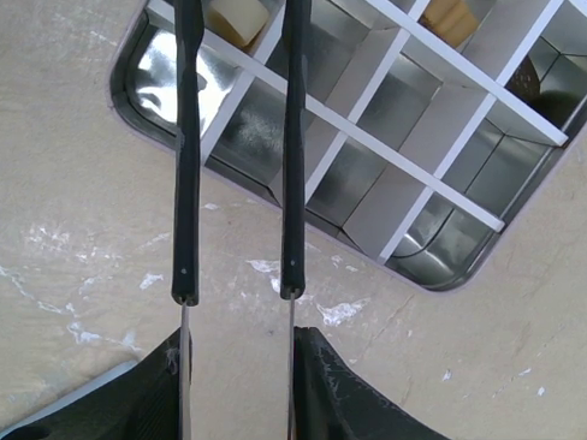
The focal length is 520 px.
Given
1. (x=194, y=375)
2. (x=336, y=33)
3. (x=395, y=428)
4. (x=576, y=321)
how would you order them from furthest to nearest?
(x=576, y=321) > (x=194, y=375) > (x=336, y=33) > (x=395, y=428)

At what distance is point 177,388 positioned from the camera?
0.369 feet

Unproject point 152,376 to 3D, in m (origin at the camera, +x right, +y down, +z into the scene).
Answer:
(-0.028, 0.031, 0.101)

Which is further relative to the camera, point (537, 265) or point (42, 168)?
point (537, 265)

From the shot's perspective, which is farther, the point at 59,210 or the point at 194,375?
the point at 194,375

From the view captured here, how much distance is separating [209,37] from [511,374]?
0.277 meters

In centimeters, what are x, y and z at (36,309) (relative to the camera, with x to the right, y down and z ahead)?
(-13.6, 4.8, 26.7)

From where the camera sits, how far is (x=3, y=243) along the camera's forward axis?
0.255 meters

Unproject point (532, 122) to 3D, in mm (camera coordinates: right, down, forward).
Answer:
(102, -42, 226)

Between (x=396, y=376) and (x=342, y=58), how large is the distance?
0.627 ft

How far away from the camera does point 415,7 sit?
8.12 inches

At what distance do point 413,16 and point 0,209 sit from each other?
20.9 centimetres

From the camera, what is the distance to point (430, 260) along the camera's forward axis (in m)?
0.276

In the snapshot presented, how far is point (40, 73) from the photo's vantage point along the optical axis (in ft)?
0.775

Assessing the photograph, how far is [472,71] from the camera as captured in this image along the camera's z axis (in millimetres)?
216

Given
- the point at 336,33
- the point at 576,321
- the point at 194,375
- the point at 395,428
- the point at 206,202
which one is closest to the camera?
the point at 395,428

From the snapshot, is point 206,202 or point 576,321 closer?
point 206,202

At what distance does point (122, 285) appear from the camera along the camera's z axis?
27.2 cm

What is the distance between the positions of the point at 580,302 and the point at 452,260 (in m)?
0.121

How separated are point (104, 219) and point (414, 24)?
17.1 cm

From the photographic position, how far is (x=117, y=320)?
0.277 m

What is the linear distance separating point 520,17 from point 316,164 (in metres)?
0.108

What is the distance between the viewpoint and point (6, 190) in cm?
24.8
